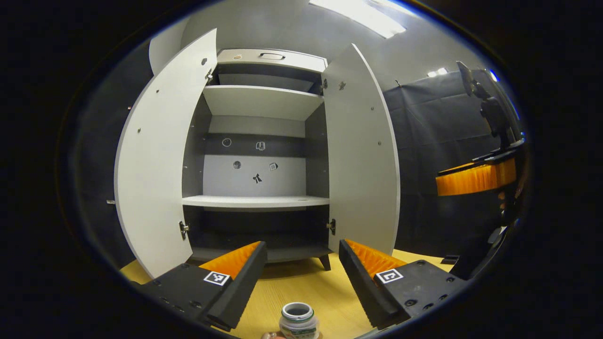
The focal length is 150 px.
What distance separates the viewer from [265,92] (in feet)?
1.63

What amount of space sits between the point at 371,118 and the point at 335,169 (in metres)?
0.21

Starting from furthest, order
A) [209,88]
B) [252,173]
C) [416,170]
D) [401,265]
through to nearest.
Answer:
[416,170], [252,173], [209,88], [401,265]

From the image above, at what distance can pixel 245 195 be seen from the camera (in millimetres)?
643

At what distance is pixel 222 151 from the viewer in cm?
62.6

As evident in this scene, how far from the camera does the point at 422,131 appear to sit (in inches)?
30.67

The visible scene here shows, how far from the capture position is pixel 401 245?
0.81 meters

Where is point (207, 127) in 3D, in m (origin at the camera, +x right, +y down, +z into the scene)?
(-0.437, -0.235, 0.579)

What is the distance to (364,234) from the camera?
0.31 metres

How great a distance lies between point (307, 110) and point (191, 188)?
620mm

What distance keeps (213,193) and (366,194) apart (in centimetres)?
61.7

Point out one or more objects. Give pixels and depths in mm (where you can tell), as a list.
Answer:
- bottle (298, 322)
- cabinet (256, 99): 534 mm

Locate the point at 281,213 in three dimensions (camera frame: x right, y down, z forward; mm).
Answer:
(-90, 222, 667)

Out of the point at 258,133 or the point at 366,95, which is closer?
the point at 366,95

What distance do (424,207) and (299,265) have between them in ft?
2.85

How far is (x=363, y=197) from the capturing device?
1.082 feet

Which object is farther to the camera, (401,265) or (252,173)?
(252,173)

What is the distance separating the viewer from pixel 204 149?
586 mm
